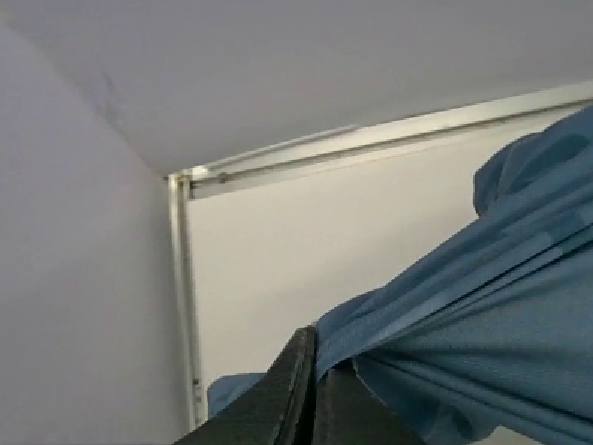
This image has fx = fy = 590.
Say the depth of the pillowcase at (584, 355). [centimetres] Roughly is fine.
approximately 14 cm
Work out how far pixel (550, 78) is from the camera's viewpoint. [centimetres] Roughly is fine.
approximately 58 cm
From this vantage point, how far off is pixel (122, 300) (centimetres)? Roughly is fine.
approximately 52 cm
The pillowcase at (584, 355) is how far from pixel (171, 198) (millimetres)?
approximately 554 mm
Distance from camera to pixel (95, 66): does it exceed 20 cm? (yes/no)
yes
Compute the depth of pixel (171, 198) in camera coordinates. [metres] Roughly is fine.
approximately 0.65 m
